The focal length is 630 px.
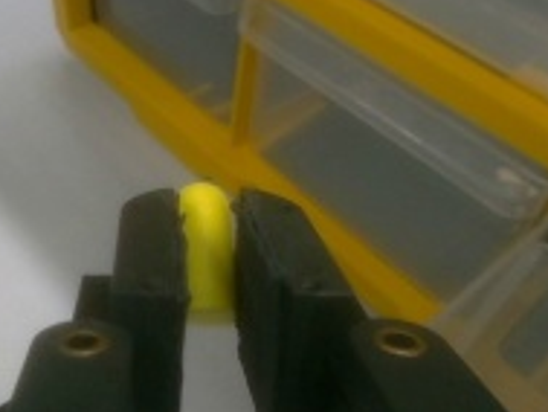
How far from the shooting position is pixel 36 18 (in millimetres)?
366

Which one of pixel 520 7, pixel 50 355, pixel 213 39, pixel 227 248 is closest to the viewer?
pixel 50 355

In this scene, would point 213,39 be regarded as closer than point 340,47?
No

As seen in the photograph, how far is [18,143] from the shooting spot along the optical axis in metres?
0.303

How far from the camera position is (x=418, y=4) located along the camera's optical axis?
19.2cm

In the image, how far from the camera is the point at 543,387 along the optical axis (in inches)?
7.54

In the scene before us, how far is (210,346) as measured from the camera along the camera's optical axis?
0.251 m

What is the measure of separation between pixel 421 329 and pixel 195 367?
0.594ft

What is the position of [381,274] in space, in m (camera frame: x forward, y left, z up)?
(0.255, -0.039, -0.026)

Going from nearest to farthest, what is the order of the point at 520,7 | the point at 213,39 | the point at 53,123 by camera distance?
the point at 520,7 → the point at 213,39 → the point at 53,123

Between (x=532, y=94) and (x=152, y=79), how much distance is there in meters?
0.185

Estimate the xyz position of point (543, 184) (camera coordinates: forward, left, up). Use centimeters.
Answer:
(18.1, -6.9, 0.6)

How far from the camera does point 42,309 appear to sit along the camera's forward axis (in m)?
0.248

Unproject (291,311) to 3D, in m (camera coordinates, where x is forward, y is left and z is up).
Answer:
(0.075, -0.002, -0.012)

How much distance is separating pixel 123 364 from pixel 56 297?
0.205 m

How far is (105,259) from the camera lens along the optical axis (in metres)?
0.267

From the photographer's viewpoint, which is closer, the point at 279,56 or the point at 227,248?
the point at 227,248

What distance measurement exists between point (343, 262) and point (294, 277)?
18.3 cm

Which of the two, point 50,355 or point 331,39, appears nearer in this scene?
point 50,355

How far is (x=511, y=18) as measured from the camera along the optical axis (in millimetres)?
177

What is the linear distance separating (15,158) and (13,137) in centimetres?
1.4

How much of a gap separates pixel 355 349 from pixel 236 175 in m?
0.211

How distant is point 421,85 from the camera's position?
19.3 centimetres
